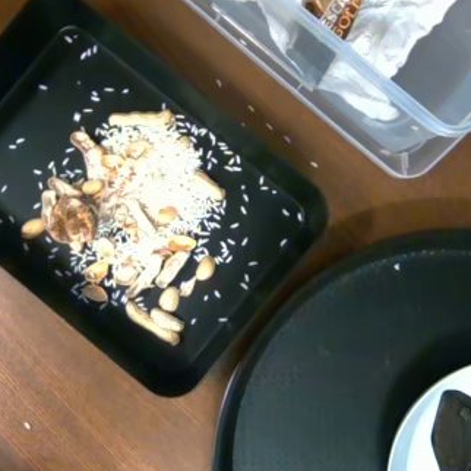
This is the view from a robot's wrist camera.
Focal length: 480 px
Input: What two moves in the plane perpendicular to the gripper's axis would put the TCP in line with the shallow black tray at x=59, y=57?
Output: Left by 121mm, up by 45mm
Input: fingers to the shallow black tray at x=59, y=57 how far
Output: Approx. 362mm
